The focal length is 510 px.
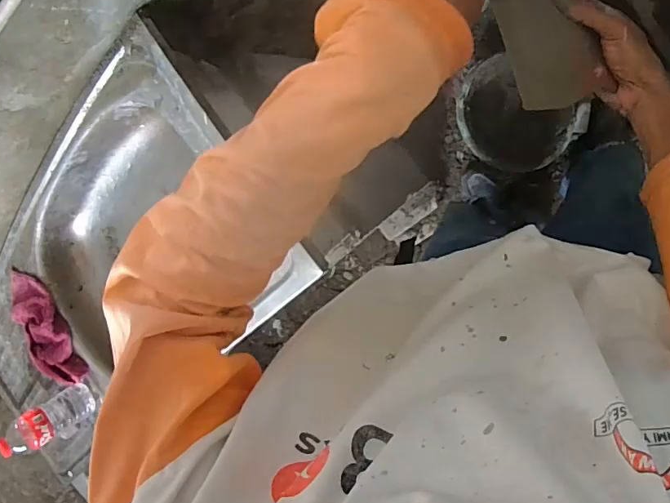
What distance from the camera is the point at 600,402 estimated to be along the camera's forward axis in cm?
22.6

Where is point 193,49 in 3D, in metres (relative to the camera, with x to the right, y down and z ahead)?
(-0.232, -0.314, 0.732)

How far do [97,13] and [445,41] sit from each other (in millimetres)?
523

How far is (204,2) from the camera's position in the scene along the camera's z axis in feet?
2.310

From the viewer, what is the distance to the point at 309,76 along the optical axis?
0.894 ft

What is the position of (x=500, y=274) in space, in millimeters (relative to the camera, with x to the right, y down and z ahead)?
(137, 20, 403)

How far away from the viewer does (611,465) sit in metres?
0.193

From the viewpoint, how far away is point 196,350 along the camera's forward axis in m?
0.288

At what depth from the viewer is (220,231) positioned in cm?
29.6

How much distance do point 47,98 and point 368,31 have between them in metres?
0.601

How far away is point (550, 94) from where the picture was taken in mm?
401

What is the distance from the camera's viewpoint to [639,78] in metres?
0.387

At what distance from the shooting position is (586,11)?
0.401m

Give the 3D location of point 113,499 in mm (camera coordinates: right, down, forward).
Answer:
(-126, 132, 233)
